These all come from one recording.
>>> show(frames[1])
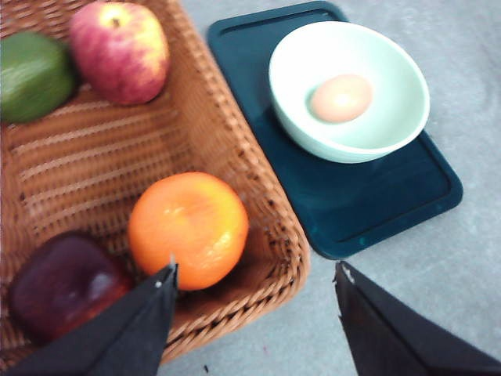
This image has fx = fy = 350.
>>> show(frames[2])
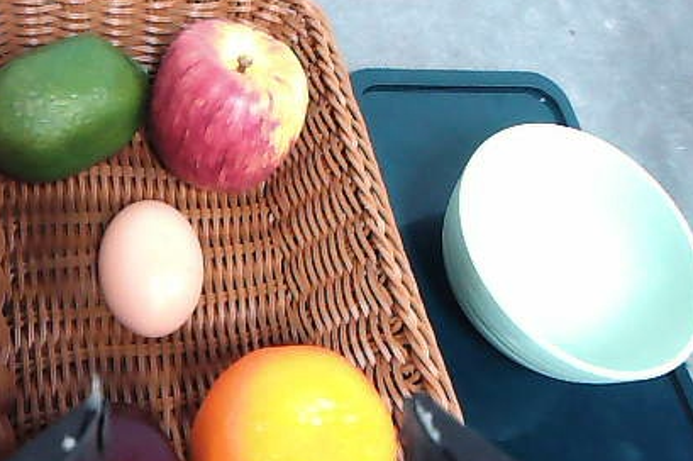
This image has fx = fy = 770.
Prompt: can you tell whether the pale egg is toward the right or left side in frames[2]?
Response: left

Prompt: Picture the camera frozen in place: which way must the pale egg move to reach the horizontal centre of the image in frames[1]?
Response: left

